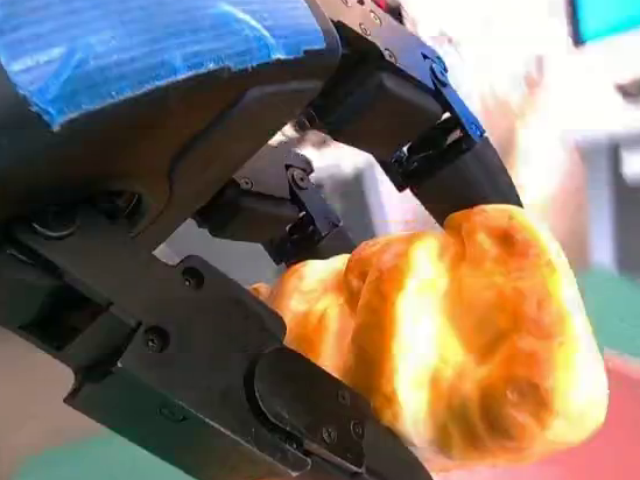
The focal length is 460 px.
Pixel (76, 40) and pixel (598, 259): which one is nearer to the camera?

Pixel (76, 40)

Given pixel (614, 85) and pixel (360, 63), return the one closer to the camera.

Pixel (360, 63)

How far apart, point to point, are pixel (76, 40) and pixel (33, 255)? No need to be exact.

28 millimetres

Which is the far one, pixel (33, 255) or pixel (585, 468)?

Pixel (585, 468)

Checking: how far is pixel (81, 232) from my camera right now? No need to be exact.

63 millimetres

How far is pixel (360, 63) away from pixel (585, 468)? No need to be exact.

222 millimetres

